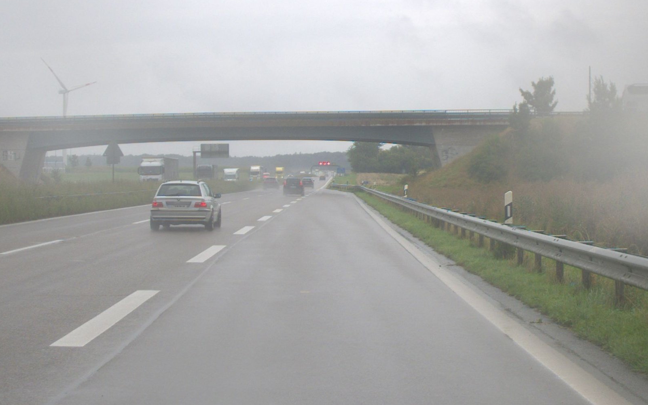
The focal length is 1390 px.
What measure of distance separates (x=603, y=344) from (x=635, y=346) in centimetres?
100

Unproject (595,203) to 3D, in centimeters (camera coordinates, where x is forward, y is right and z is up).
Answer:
(3523, 690, -3)

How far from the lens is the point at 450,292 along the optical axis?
23.3m

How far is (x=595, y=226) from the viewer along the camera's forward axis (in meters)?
34.4

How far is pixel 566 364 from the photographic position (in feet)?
38.1

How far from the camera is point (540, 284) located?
64.6ft

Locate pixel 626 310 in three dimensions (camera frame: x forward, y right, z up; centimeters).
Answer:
(1553, 339, -120)

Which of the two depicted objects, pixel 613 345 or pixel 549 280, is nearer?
pixel 613 345

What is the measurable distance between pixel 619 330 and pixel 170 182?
25085 mm

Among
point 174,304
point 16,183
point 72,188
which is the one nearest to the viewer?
point 174,304

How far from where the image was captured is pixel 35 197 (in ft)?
157

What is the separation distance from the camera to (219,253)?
89.5 feet

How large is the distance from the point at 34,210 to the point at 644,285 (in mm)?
36399

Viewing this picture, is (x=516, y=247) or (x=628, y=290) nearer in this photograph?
(x=628, y=290)

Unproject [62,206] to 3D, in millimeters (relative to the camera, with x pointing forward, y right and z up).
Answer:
(51582, -9716, -138)

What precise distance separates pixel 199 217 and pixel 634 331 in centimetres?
2475

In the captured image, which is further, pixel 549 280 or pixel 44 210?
pixel 44 210

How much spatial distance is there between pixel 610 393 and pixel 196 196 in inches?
1082

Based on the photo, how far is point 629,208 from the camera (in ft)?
103

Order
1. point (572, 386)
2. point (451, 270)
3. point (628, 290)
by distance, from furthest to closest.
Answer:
point (451, 270)
point (628, 290)
point (572, 386)

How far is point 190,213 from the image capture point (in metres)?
36.9

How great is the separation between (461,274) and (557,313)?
6655mm

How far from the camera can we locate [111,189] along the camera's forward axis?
66.7m
